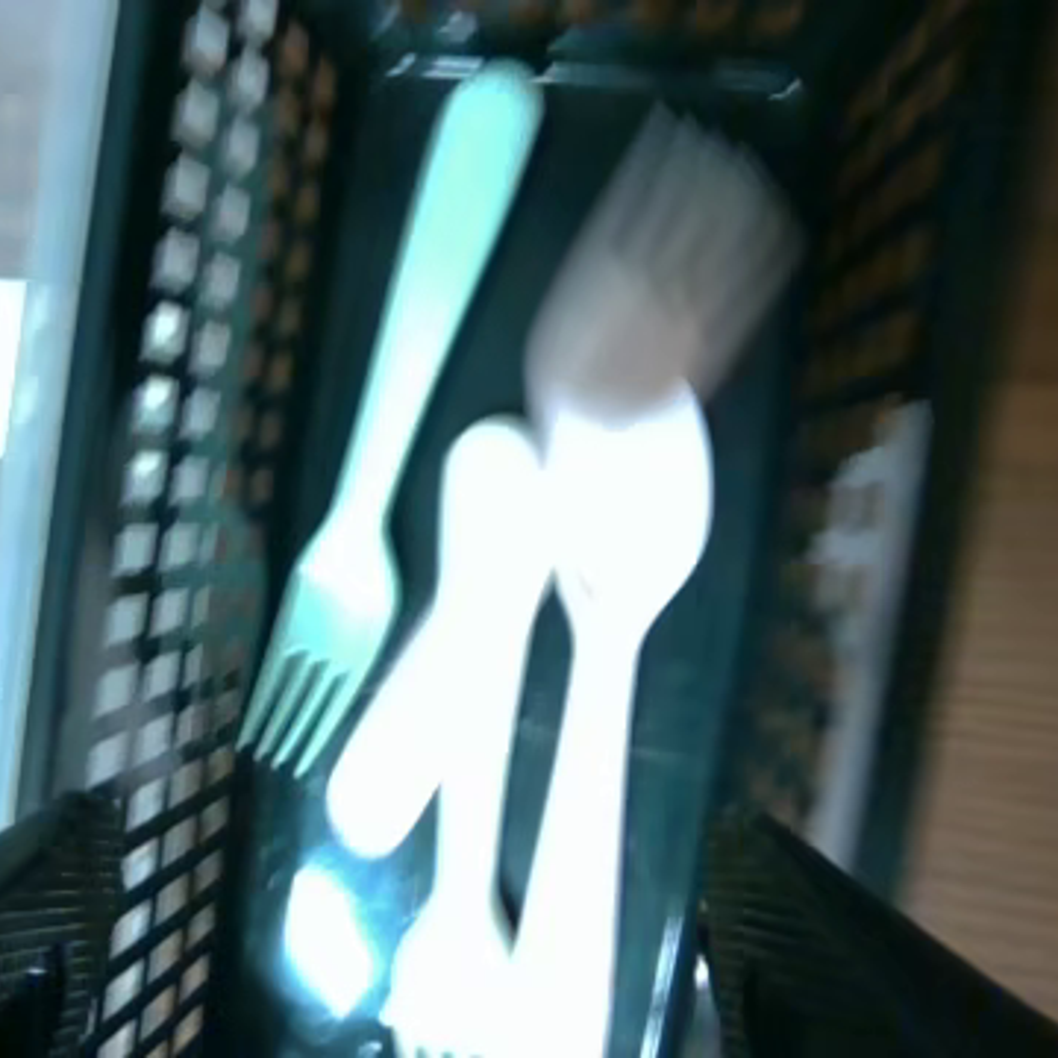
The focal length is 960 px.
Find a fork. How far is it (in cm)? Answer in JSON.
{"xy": [345, 586], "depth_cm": 21.2}
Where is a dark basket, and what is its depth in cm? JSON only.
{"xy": [874, 89], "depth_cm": 16.9}
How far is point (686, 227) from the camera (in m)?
0.200
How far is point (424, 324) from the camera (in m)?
0.201
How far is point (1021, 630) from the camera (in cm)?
19.4
